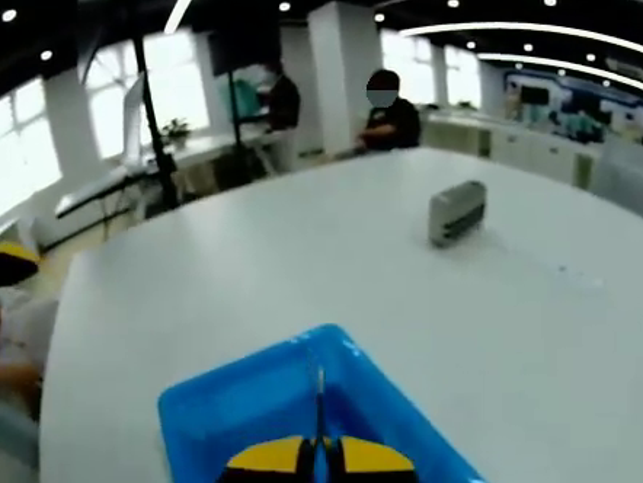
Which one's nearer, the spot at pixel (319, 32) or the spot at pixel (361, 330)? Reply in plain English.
Of the spot at pixel (319, 32) and the spot at pixel (361, 330), the shallower in depth is the spot at pixel (361, 330).
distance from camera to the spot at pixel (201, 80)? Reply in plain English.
The camera sees the spot at pixel (201, 80) at a depth of 3.43 metres.
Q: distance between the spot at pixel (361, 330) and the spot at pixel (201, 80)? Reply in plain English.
The 3D distance between the spot at pixel (361, 330) and the spot at pixel (201, 80) comes to 4.18 metres.
